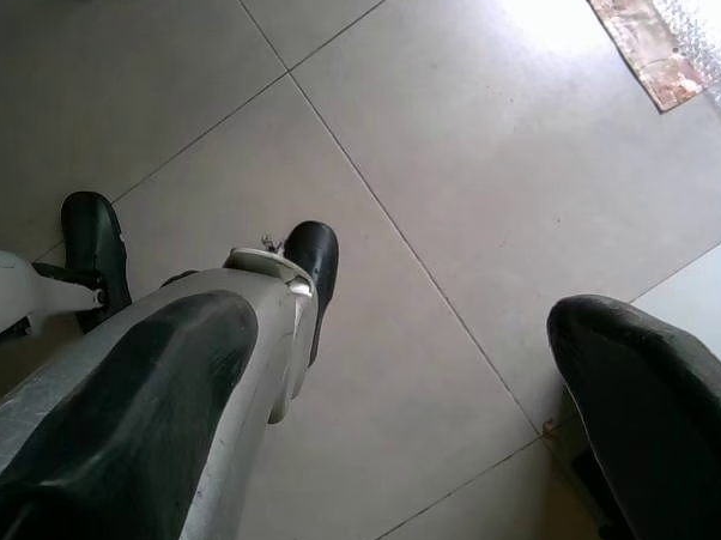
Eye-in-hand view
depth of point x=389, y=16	23.6 inches
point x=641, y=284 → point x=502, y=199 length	8.4 inches
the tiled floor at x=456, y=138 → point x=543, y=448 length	17.1 inches
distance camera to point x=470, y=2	23.5 inches
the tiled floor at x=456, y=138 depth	24.3 inches
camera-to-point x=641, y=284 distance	24.8 inches
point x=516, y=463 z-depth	26.4 inches
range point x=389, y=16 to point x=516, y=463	24.3 inches
